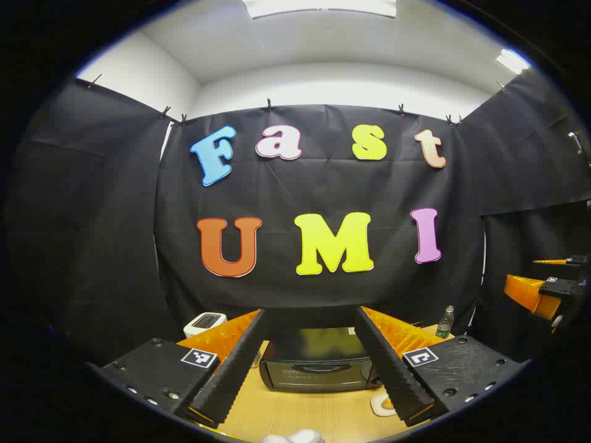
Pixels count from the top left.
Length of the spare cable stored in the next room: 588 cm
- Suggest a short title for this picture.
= Colourful Letters Beyond the Gripper
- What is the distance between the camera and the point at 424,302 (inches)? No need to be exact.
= 28
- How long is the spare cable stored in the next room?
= The spare cable is 588 cm long.
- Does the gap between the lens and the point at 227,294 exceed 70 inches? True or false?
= False
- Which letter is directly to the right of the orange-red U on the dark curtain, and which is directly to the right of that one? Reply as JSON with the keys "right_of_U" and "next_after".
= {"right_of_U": "M", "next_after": "I"}
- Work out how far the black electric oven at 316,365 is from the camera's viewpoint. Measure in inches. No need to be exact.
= 13
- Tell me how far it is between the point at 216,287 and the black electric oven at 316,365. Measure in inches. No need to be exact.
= 23
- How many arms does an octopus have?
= An octopus has eight arms.
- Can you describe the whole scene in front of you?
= A wide, rounded view shows two dark gripper fingers with orange parts reaching over a light wooden surface, where a dark oven-like appliance sits between them. Behind it, black curtains are clipped up along the walls, and big colourful letters are fixed to them. A pale wall and a ceiling with bright lights show above the curtains.
